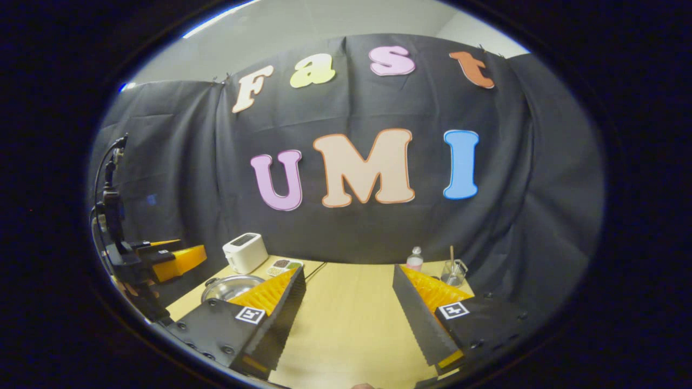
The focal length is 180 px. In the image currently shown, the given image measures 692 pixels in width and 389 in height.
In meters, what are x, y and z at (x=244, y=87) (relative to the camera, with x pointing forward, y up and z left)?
(0.669, 0.739, 0.597)

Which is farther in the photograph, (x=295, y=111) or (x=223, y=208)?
(x=223, y=208)

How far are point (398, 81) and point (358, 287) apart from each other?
3.058ft

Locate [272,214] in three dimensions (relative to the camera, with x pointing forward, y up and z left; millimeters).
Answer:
(835, -90, 387)

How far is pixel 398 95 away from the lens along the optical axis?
0.571 metres

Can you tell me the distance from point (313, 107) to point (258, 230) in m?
0.791

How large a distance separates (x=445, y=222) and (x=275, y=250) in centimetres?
91.1

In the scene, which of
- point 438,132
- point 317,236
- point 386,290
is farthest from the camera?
point 317,236

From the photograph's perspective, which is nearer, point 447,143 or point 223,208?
point 447,143

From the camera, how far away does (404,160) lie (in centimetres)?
64.1

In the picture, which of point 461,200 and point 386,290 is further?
point 461,200

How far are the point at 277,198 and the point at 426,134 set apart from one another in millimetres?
749

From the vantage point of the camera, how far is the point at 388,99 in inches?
23.03

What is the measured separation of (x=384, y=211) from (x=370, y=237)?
0.158 metres

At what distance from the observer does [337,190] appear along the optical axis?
28.83 inches

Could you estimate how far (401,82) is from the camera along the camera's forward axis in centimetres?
54.8

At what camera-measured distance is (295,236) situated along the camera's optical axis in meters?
0.846

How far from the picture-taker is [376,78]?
1.844ft

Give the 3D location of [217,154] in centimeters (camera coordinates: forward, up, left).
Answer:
(80.4, 30.8, 79.1)

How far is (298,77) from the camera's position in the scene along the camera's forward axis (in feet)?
2.030

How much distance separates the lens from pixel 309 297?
0.493 meters

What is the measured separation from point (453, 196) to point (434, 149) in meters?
0.232

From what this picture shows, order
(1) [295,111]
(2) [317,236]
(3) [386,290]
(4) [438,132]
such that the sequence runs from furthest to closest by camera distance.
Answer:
(2) [317,236] > (1) [295,111] > (4) [438,132] > (3) [386,290]
